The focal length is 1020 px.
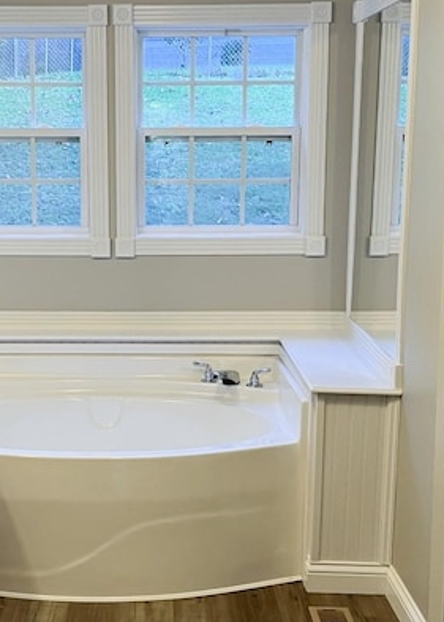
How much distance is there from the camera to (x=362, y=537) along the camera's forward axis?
3706 mm

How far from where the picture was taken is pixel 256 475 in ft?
12.2

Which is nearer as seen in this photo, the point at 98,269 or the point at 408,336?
the point at 408,336

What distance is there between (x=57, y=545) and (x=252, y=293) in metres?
1.75

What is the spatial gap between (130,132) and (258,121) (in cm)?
61

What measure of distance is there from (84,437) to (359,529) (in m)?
1.35

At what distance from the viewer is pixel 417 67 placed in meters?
3.52

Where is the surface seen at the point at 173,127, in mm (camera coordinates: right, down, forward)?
(-233, -859, 4824)

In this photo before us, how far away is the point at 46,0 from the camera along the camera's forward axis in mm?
4641

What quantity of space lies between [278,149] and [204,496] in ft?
6.30

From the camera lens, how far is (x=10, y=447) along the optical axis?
430 cm

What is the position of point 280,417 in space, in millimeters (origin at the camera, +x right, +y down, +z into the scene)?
(239, 440, 4254)

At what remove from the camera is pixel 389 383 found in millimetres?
3696

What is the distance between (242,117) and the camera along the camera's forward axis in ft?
15.9

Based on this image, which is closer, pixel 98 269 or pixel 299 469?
pixel 299 469

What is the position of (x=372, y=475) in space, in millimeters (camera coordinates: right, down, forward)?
(530, 586, 3674)

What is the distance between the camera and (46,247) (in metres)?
4.80

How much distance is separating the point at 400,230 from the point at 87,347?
166 cm

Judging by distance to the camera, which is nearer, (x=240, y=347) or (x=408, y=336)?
(x=408, y=336)

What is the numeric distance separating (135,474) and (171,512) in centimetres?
19

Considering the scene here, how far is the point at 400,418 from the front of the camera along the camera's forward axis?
3606 mm
